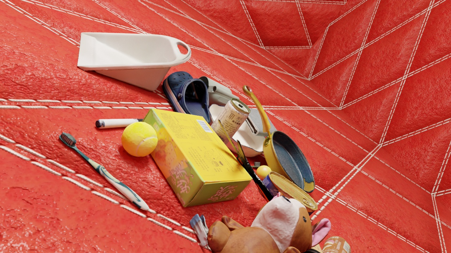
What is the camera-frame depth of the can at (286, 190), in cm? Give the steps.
Edge pixels: (266, 176), (315, 210)
True size parallel to the image plane ≈ 14.7 cm
Size in pixels = √((315 - 266)² + (210 - 176)²) = 60 px
Focal length ≈ 320 px
Distance from the camera = focal length × true size / size in pixels = 320 × 14.7 / 60 = 78.4 cm
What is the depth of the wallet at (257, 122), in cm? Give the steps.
Edge pixels: (250, 111), (267, 135)
True size parallel to the image plane ≈ 9.1 cm
Size in pixels = √((267 - 250)² + (135 - 111)²) = 29 px
Distance from the camera = focal length × true size / size in pixels = 320 × 9.1 / 29 = 100.4 cm
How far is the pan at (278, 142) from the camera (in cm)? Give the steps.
Edge pixels: (243, 90), (313, 175)
True size parallel to the image plane ≈ 30.4 cm
Size in pixels = √((313 - 243)² + (175 - 90)²) = 110 px
Distance from the camera = focal length × true size / size in pixels = 320 × 30.4 / 110 = 88.4 cm
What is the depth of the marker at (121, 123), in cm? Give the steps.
Edge pixels: (95, 121), (142, 121)
True size parallel to the image plane ≈ 9.5 cm
Size in pixels = 142 - 95 = 47 px
Distance from the camera = focal length × true size / size in pixels = 320 × 9.5 / 47 = 64.7 cm
